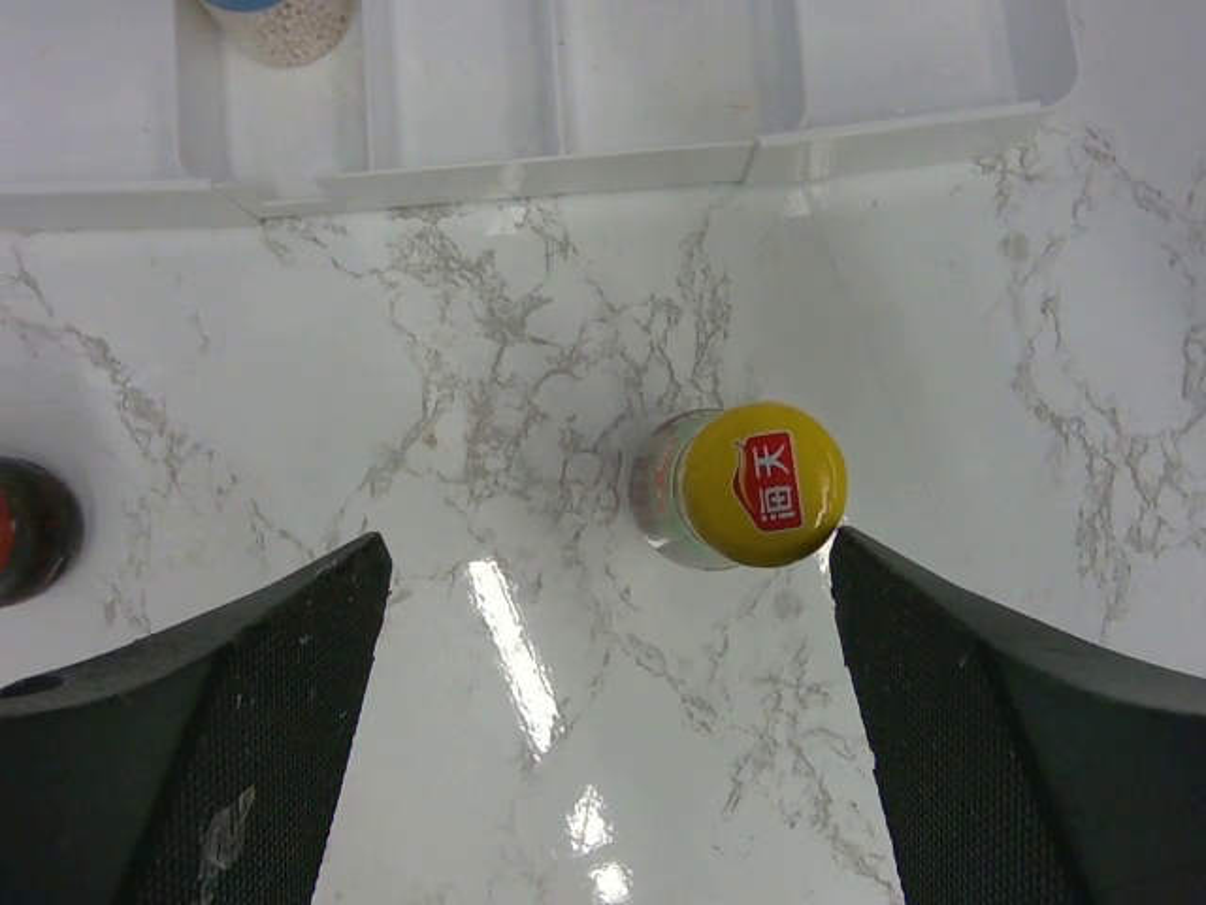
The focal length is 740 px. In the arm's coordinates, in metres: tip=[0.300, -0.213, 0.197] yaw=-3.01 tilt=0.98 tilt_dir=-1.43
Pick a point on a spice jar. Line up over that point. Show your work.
Spice jar: pixel (277, 32)
Going straight down, the gripper lands at: (618, 537)
Offset right in the image ≈ -0.146 m
Offset up in the image ≈ 0.218 m
Image right, in the arm's axes = (cos(yaw), sin(yaw)) = (cos(-3.01), sin(-3.01)) = (-0.991, -0.131)
Image up, in the arm's axes = (-sin(yaw), cos(yaw)) = (0.131, -0.991)
Move = offset right · image right + offset up · image up = -0.146 · (-0.991, -0.131) + 0.218 · (0.131, -0.991) = (0.173, -0.197) m
New position = tip + move = (0.300, -0.213) + (0.173, -0.197) = (0.473, -0.410) m
Distance to move = √(0.173² + (-0.197)²) = 0.262 m
Lined up to begin with (within 0.02 m)? 0.262 ≥ 0.02, so no
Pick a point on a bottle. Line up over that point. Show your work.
Bottle: pixel (739, 485)
Going straight down, the gripper lands at: (618, 537)
Offset right in the image ≈ 0.027 m
Offset up in the image ≈ 0.012 m
Image right, in the arm's axes = (cos(yaw), sin(yaw)) = (cos(-3.01), sin(-3.01)) = (-0.991, -0.131)
Image up, in the arm's axes = (-sin(yaw), cos(yaw)) = (0.131, -0.991)
Move = offset right · image right + offset up · image up = 0.027 · (-0.991, -0.131) + 0.012 · (0.131, -0.991) = (-0.025, -0.015) m
New position = tip + move = (0.300, -0.213) + (-0.025, -0.015) = (0.275, -0.228) m
Distance to move = √((-0.025)² + (-0.015)²) = 0.029 m
Lined up to begin with (within 0.02 m)? 0.029 ≥ 0.02, so no
